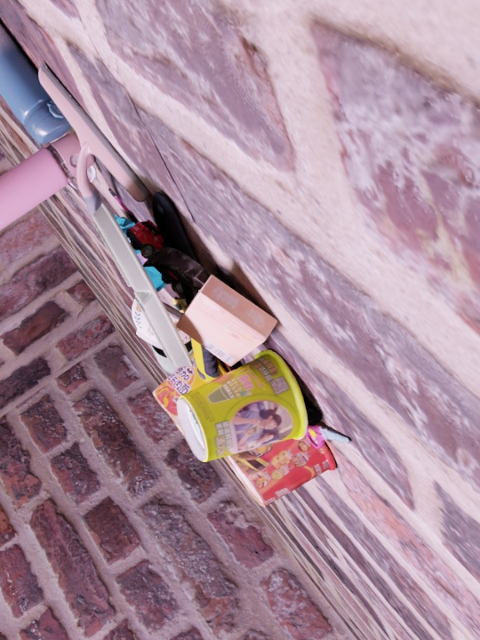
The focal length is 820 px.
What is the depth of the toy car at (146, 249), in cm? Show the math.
Edge pixels: (135, 220), (177, 299)
Physical span: about 11.8 cm
Span in the image = sqrt((177 - 135)^2 + (299 - 220)^2) = 89 px
Depth = focal length * physical span / span in the image = 820 * 11.8 / 89 = 108.7 cm
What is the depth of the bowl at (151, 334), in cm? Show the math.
Edge pixels: (137, 336), (188, 336)
Physical span: about 8.0 cm
Span in the image = 188 - 137 = 51 px
Depth = focal length * physical span / span in the image = 820 * 8.0 / 51 = 128.6 cm
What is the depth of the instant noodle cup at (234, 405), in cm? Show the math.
Edge pixels: (188, 444), (299, 385)
Physical span: about 14.5 cm
Span in the image = sqrt((299 - 188)^2 + (444 - 385)^2) = 126 px
Depth = focal length * physical span / span in the image = 820 * 14.5 / 126 = 94.4 cm
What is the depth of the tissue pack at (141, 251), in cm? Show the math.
Edge pixels: (119, 216), (161, 289)
Physical span: about 13.4 cm
Span in the image = sqrt((161 - 119)^2 + (289 - 216)^2) = 84 px
Depth = focal length * physical span / span in the image = 820 * 13.4 / 84 = 130.8 cm
